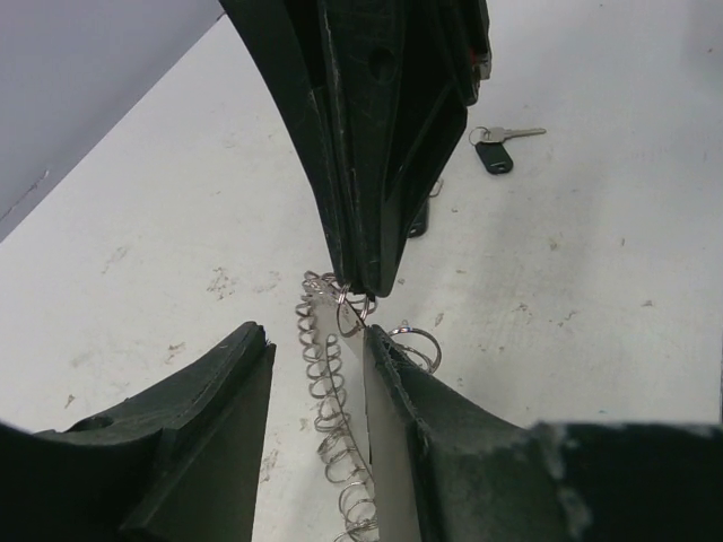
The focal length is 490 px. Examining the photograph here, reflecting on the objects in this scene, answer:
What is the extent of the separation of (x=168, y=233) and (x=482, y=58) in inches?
15.06

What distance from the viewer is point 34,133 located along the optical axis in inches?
24.00

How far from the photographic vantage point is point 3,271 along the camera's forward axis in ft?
1.699

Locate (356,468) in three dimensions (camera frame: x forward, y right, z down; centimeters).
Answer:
(28.6, -0.3, 11.6)

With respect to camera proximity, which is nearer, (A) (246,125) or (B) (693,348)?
(B) (693,348)

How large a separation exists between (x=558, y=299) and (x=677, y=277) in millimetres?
70

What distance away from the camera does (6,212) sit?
59.7 cm

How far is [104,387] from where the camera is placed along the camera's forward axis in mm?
375

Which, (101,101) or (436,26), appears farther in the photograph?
(101,101)

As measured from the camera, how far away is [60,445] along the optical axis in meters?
0.039

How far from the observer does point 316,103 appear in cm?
14.9

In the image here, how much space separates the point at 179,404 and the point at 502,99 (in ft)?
1.494

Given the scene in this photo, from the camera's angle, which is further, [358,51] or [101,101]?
[101,101]

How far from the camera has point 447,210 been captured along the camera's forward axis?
15.59 inches

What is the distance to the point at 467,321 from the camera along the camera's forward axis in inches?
12.95

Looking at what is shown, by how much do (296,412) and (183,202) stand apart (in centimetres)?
28.6

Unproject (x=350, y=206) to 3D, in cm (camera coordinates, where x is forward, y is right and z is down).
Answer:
(16.3, -0.4, -2.1)
